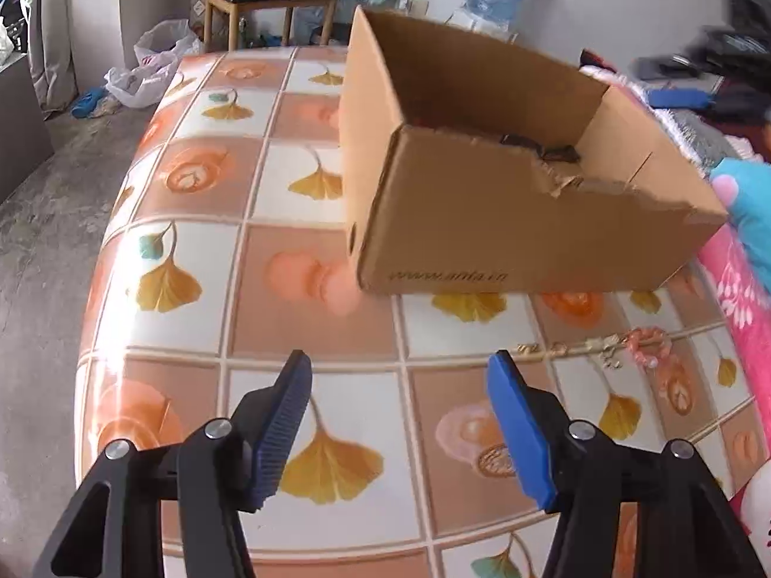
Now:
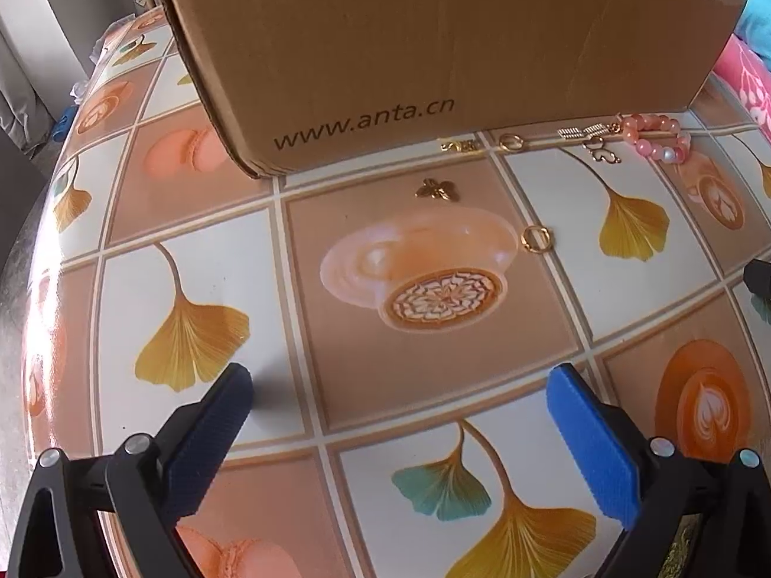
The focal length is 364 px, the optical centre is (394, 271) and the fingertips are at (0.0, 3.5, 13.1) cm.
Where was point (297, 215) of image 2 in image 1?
[419, 383]
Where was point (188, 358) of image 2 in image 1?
[329, 480]
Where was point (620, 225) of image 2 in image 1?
[612, 415]
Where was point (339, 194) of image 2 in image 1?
[448, 375]
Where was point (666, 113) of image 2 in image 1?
[654, 316]
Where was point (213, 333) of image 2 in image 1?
[353, 464]
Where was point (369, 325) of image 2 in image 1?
[465, 472]
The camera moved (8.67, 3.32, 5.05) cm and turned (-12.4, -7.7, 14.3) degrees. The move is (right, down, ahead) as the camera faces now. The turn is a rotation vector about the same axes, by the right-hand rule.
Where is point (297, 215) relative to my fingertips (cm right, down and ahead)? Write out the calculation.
Match in image 1: (419, 383)
Lens distortion: small
Corrected for the turn = (419, 383) rotated by (12.4, 7.7, -14.3) degrees = (484, 288)
Disparity in x = 484 − 297 = 187 px
Pixels from centre = 484 − 394 = 90 px
Depth = (focal length × move right − pixels from centre × move ahead) / disparity = (364 × 8.67 − 90 × 5.05) / 187 = (3155.88 − 454.5) / 187 = 2701.38 / 187 = 14.4 cm
Right of the camera ≈ -4.0 cm
Down from the camera ≈ -2.3 cm
Offset = (right, down, depth) − fingertips = (-4.0, -2.3, 14.4) − (0.0, 3.5, 13.1) = (-4.0, -5.8, 1.3) cm
Between the fingers? no
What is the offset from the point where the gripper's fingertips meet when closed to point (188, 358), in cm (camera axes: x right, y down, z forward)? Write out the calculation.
Match in image 1: (329, 480)
Lens distortion: too large to triangulate
Depth by eye ≈ 11.4 cm
Right of the camera ≈ -7.5 cm
Down from the camera ≈ 3.2 cm
Offset = (right, down, depth) − fingertips = (-7.5, 3.2, 11.4) − (0.0, 3.5, 13.1) = (-7.5, -0.3, -1.7) cm
Between the fingers? no
